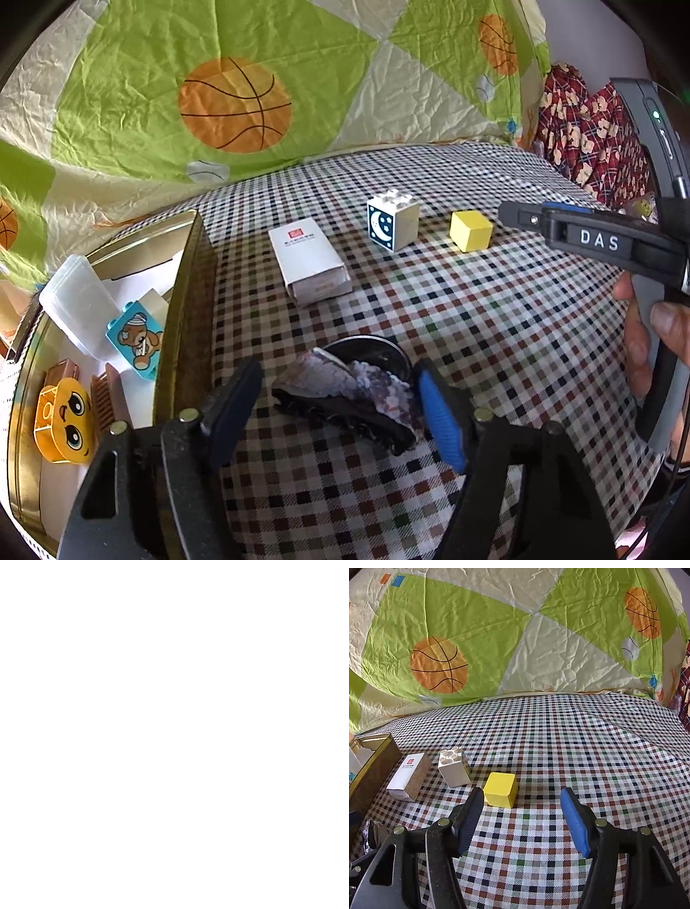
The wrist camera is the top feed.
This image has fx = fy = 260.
Please work out how wide the white moon-printed toy brick at (x=393, y=224) is. Answer in mm. Just the number.
44
which one closer to camera, the gold metal tin at (x=186, y=301) or the white moon-printed toy brick at (x=393, y=224)?
gold metal tin
